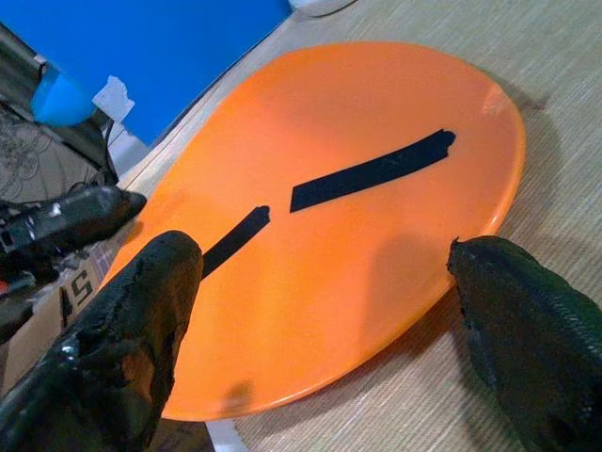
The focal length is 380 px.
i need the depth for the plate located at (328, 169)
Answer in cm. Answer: 17.1 centimetres
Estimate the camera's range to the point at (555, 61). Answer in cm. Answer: 14.9 centimetres
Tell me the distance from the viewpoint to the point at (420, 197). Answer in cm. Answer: 12.7 centimetres
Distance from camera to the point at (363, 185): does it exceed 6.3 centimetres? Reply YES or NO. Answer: YES
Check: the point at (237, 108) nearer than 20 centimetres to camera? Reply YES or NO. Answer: NO
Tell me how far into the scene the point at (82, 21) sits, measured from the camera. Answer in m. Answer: 0.316 metres
